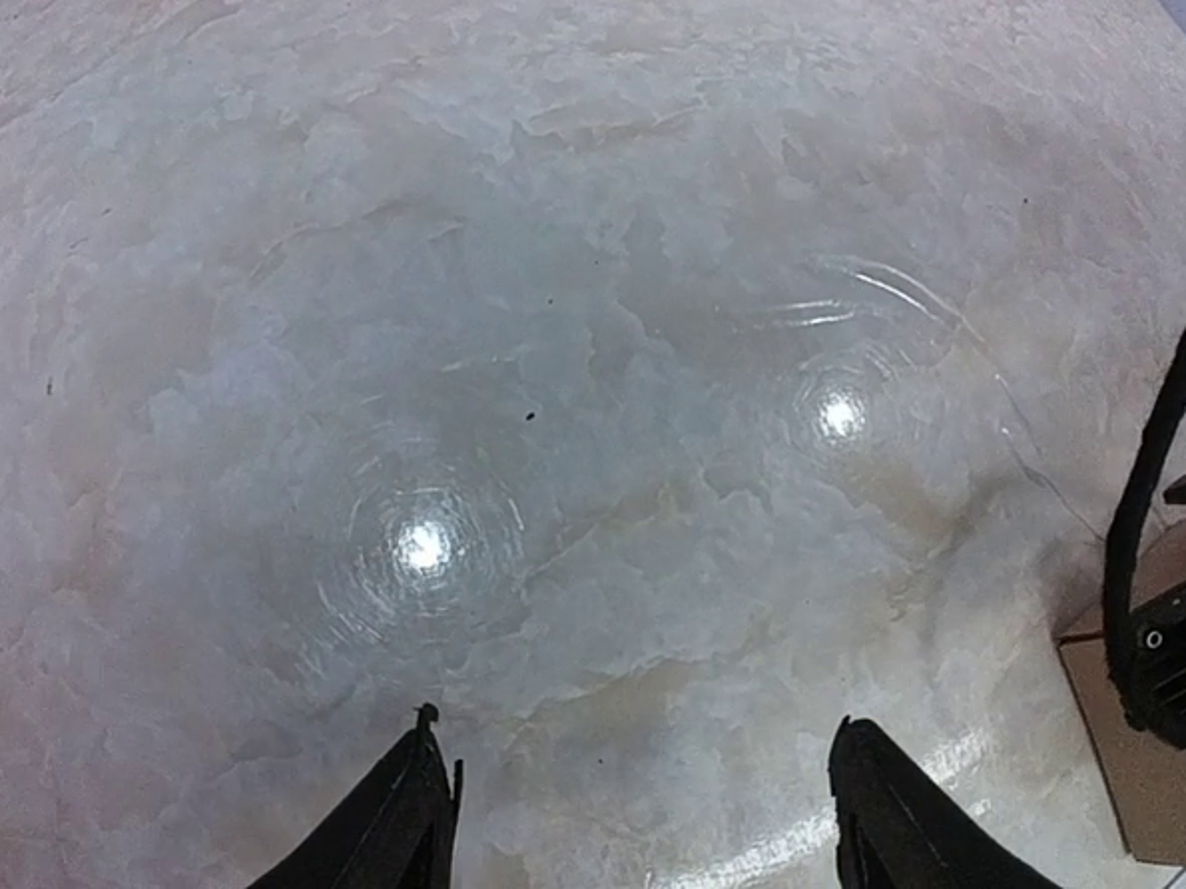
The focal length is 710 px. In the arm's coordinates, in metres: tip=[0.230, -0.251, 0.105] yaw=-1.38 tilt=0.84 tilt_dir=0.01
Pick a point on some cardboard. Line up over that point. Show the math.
Cardboard: pixel (1169, 820)
Spot straight below the gripper: (572, 718)
Offset right in the image: about 0.206 m
Offset up in the image: about -0.066 m
Image right, in the arm's axes = (cos(yaw), sin(yaw)) = (cos(-1.38), sin(-1.38)) = (0.190, -0.982)
Image up, in the arm's axes = (-sin(yaw), cos(yaw)) = (0.982, 0.190)
Move = offset right * image right + offset up * image up = 0.206 * (0.190, -0.982) + (-0.066) * (0.982, 0.190) = (-0.026, -0.215) m
New position = tip + move = (0.230, -0.251) + (-0.026, -0.215) = (0.204, -0.466) m
Length of the move = sqrt((-0.026)^2 + (-0.215)^2) = 0.217 m
Lined up already (within 0.02 m)? 0.217 >= 0.02, so no
